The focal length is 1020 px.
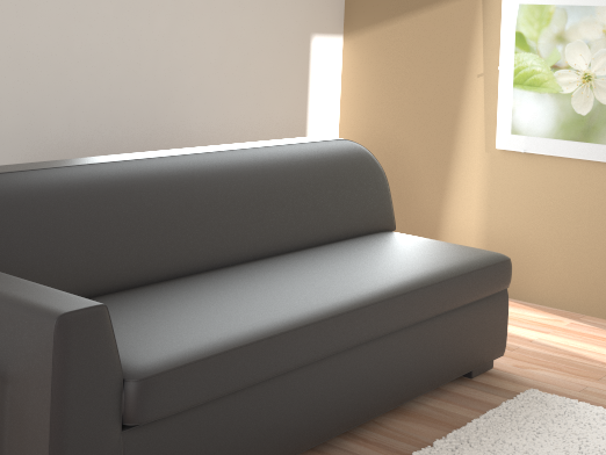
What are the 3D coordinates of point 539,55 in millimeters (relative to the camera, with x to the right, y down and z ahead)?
(1158, -836, 4918)

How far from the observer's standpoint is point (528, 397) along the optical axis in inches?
149

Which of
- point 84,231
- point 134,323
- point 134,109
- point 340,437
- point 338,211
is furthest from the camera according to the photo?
point 134,109

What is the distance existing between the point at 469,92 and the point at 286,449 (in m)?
2.65

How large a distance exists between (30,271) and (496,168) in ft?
9.29

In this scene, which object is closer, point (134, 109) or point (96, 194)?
point (96, 194)

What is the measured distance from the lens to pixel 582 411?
3.66 metres

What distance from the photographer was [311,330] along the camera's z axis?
3.08 m

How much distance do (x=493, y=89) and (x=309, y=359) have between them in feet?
8.17

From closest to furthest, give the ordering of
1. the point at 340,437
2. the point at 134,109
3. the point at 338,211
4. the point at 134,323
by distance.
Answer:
1. the point at 134,323
2. the point at 340,437
3. the point at 338,211
4. the point at 134,109

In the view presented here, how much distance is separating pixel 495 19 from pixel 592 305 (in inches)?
58.1

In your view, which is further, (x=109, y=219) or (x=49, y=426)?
(x=109, y=219)

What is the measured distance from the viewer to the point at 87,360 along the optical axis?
8.07ft

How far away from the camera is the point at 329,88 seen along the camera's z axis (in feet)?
18.6

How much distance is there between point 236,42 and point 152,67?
0.56 meters

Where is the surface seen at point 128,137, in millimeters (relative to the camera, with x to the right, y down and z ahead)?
(-780, -401, 4577)

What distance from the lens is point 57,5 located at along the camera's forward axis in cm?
415

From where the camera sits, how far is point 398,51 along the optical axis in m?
5.46

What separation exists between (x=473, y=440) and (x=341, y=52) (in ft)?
9.38

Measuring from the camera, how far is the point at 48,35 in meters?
4.14

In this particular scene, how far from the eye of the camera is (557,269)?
5056 millimetres

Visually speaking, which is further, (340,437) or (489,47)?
(489,47)

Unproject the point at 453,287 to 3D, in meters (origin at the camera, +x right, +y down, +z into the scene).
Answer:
(0.54, 0.21, 3.70)
